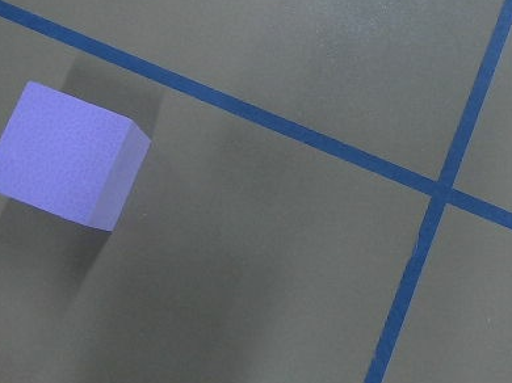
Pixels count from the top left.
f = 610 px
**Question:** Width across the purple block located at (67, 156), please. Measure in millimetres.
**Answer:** approximately 77 millimetres

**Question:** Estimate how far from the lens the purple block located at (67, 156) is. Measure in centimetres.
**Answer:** approximately 31.9 centimetres

